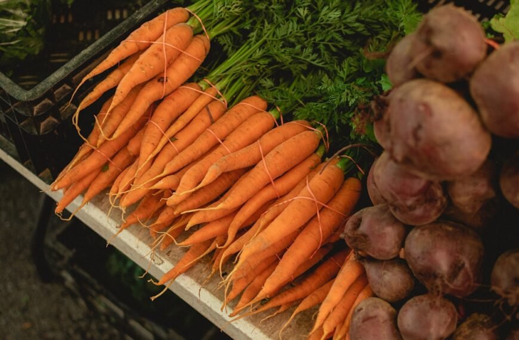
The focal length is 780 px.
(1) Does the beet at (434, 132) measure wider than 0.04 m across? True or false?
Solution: true
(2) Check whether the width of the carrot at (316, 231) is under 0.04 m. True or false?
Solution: true
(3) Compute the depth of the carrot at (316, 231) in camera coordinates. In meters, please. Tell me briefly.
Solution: I'd estimate 0.861 m.
